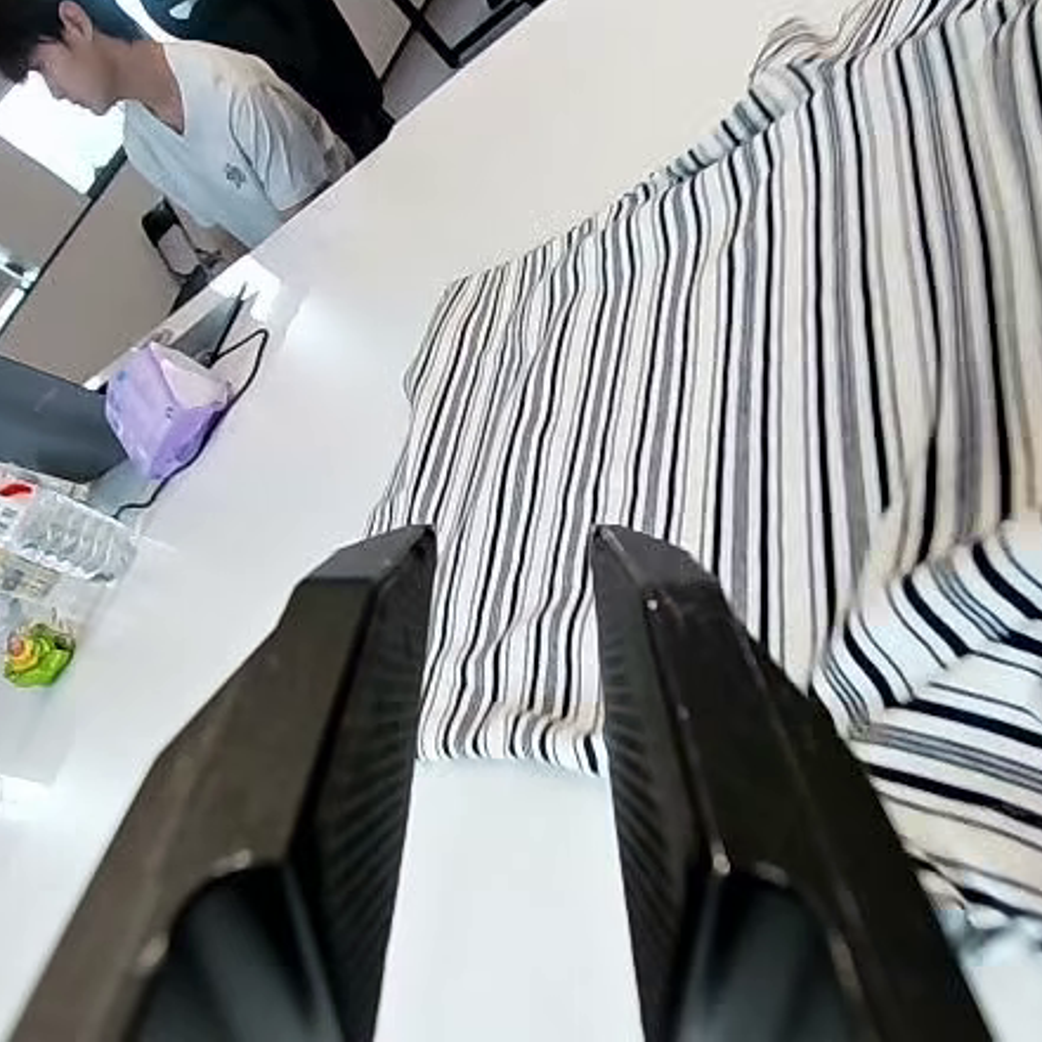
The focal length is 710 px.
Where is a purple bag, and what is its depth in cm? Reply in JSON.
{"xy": [164, 402], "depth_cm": 71.7}
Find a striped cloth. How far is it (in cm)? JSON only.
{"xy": [889, 357], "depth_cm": 23.3}
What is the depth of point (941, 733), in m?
0.171
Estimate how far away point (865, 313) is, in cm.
24.9
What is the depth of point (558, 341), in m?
0.373
